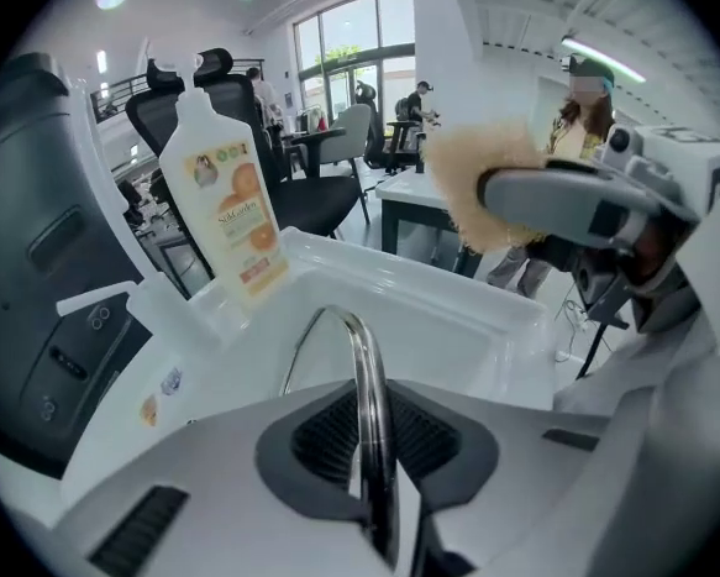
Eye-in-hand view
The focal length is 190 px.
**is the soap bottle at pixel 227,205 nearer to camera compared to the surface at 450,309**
Yes.

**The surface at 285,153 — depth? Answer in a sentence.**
From where the picture was taken, the surface at 285,153 is about 82 cm away.

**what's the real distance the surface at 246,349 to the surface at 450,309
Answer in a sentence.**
The surface at 246,349 and the surface at 450,309 are 28 cm apart.

